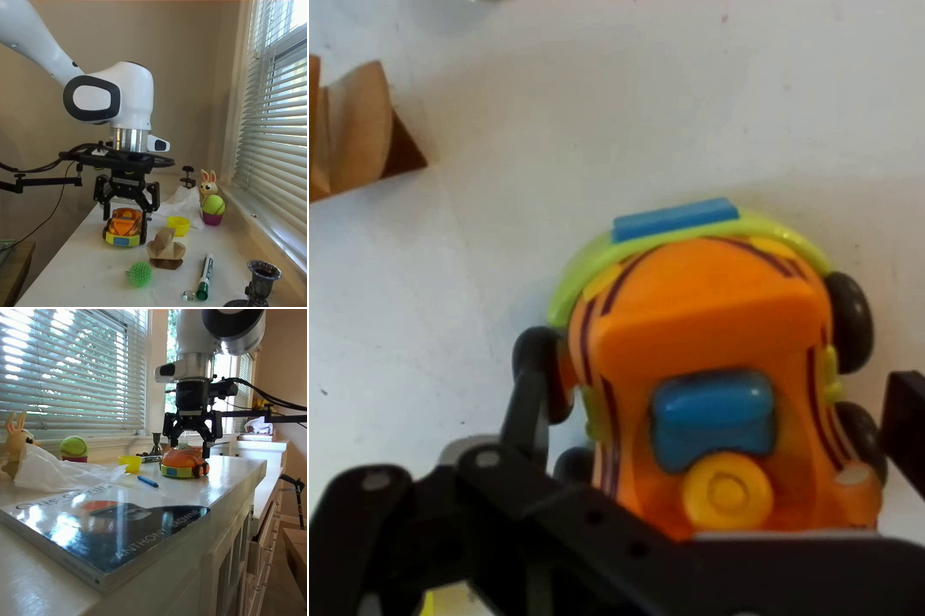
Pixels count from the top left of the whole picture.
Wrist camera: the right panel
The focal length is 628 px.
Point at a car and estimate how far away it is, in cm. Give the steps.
Position in the image: (707, 300)
Endpoints: (577, 383), (838, 361)
Span in the image = √((838 - 577)² + (383 - 361)²) = 262 px
Physical span ≈ 6.1 cm
Distance from the camera = focal length · physical span / span in the image = 628 · 6.1 / 262 = 14.6 cm
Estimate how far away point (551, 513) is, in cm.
9.2
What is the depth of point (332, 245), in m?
0.183
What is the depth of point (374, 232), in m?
0.181
